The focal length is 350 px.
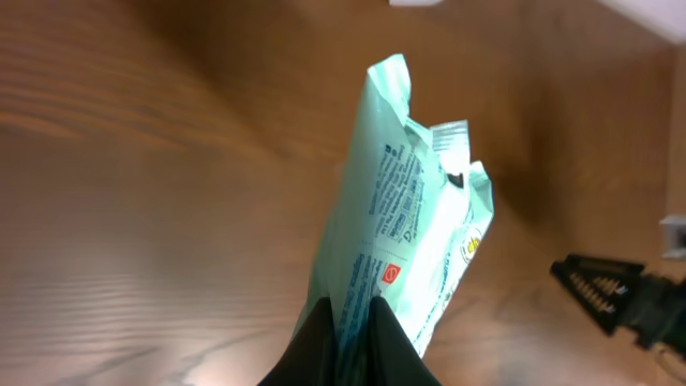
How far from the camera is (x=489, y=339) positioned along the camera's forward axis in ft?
1.740

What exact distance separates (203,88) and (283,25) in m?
0.106

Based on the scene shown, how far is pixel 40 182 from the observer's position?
0.267 m

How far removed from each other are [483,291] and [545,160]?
0.799 feet

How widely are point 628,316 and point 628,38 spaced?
0.634 m

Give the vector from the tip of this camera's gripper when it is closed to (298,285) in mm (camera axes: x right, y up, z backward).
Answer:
(-50, -66, -280)

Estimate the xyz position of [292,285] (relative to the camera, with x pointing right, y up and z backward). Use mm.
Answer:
(-58, -99, -372)

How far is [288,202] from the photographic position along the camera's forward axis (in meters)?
0.365

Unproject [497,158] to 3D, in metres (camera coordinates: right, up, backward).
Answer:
(0.226, 0.052, -0.518)

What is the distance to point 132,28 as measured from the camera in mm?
290

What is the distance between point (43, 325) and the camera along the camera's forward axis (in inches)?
10.73

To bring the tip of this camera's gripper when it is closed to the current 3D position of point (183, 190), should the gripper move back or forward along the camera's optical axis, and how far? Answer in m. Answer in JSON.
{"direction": "forward", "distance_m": 0.221}

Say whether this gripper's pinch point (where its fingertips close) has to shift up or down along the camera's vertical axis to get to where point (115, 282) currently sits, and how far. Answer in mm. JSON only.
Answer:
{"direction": "down", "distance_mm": 42}

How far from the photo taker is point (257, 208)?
0.349 metres

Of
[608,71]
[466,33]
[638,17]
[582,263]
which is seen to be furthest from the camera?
[638,17]

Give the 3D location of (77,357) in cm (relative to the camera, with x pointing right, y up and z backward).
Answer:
(-22.2, -13.6, -28.4)

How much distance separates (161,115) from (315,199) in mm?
167

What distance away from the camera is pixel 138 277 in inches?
11.89

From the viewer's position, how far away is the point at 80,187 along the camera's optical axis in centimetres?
27.9

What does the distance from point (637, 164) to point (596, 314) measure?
57.7 centimetres

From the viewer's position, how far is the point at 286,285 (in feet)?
1.212

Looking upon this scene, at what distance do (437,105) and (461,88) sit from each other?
51 mm

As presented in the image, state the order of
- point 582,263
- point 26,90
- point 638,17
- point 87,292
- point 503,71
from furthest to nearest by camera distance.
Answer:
point 638,17 > point 503,71 > point 582,263 > point 87,292 > point 26,90

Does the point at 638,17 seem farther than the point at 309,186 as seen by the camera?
Yes

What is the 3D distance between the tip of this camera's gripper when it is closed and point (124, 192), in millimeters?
275

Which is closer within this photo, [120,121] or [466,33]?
[120,121]

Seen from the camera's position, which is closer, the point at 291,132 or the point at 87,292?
the point at 87,292
